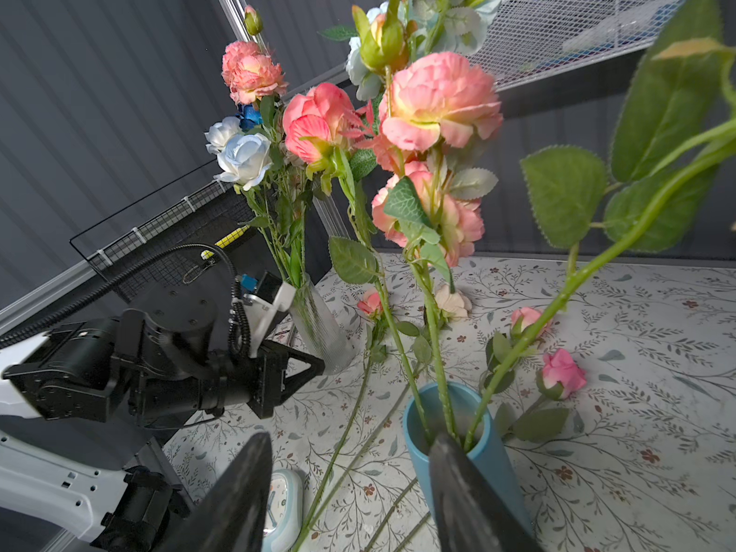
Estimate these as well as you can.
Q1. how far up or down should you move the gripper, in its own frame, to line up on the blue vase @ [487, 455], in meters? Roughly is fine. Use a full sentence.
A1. In gripper coordinates, the vertical correction needed to align with the blue vase @ [487, 455] is 0.13 meters down.

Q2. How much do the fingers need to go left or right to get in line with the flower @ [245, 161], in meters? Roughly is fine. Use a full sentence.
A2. The left/right gap between the gripper fingers and the flower @ [245, 161] measures 0.13 meters left.

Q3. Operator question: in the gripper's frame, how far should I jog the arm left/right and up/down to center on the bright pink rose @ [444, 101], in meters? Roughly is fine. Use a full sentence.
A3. To center the bright pink rose @ [444, 101] on the tool axis, the gripper moves 0.05 meters right and 0.09 meters up.

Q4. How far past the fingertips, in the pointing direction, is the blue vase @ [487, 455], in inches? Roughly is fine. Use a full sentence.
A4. Moving straight along its axis, the tool tip reaches the level of the blue vase @ [487, 455] after 3 inches.

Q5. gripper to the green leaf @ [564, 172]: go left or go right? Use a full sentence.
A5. In the photo, the green leaf @ [564, 172] is found to the right of the gripper.

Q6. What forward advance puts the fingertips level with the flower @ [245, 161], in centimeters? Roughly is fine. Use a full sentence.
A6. Counting only the direction the gripper points, the flower @ [245, 161] is ahead of the jaw tips by 36 centimeters.

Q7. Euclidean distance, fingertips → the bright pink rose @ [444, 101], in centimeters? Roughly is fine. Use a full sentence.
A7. The distance from the fingertips to the bright pink rose @ [444, 101] is 16 centimeters.

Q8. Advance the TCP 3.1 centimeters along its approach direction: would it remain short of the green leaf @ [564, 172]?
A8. yes

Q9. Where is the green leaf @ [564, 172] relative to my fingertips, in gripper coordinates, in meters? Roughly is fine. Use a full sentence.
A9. Measured from the fingertips in the gripper frame, the green leaf @ [564, 172] lies 0.08 meters right, 0.07 meters up and 0.06 meters forward.

